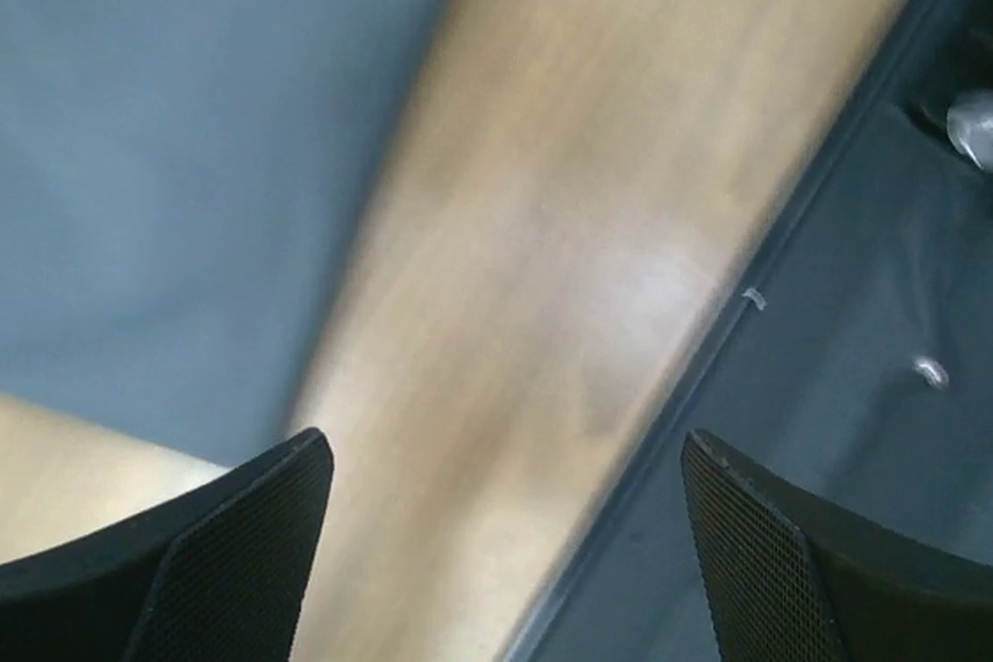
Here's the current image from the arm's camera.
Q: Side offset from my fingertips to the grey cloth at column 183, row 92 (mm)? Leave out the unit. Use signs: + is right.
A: -115
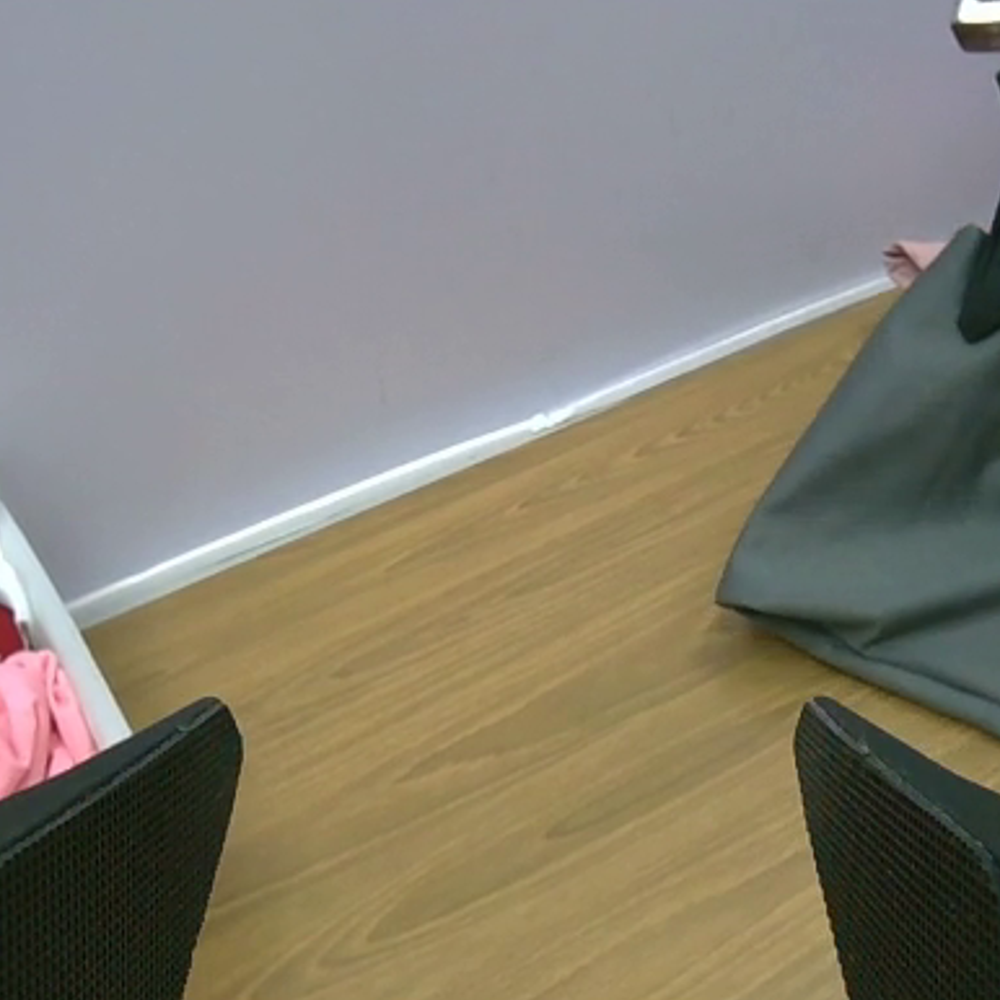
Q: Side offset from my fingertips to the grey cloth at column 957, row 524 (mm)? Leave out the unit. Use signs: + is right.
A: 214
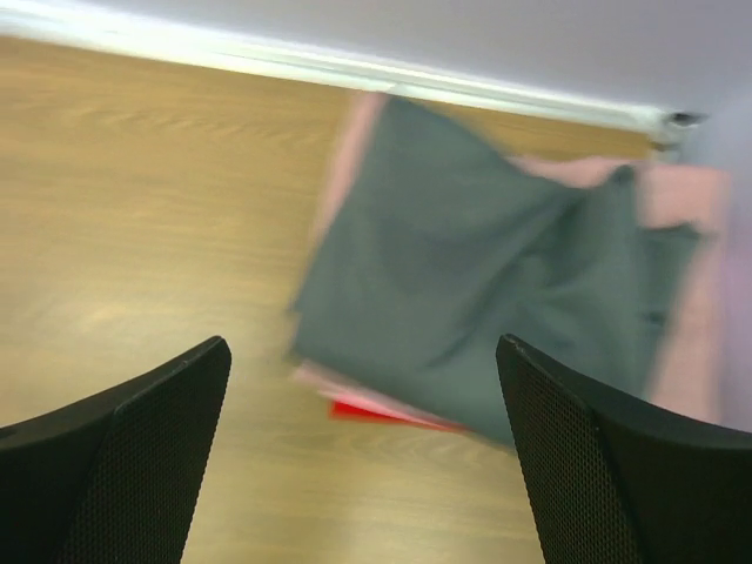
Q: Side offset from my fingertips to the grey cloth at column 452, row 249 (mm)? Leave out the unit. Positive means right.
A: 53
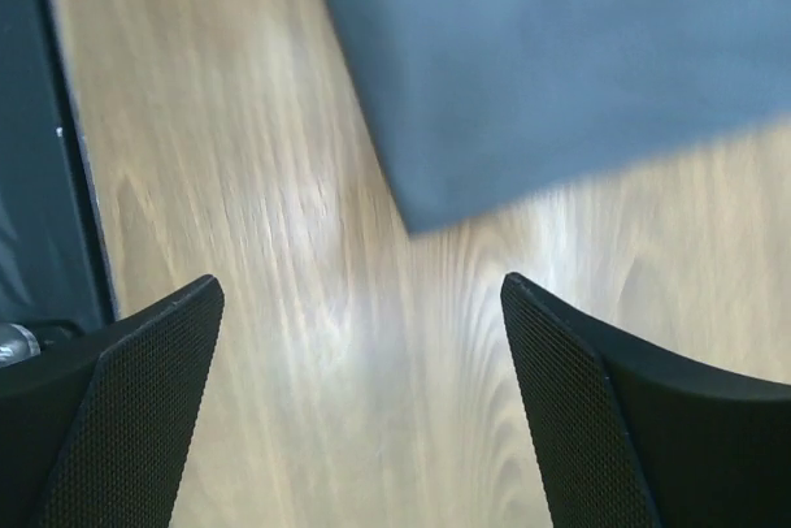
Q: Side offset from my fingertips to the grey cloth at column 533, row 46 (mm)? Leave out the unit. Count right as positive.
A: 74
